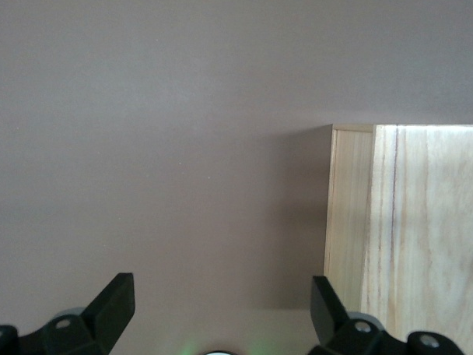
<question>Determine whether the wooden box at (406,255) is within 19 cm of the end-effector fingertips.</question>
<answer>No.</answer>
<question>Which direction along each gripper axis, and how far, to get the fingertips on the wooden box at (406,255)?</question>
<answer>24.4 cm right, 6.9 cm down and 25.7 cm forward.</answer>
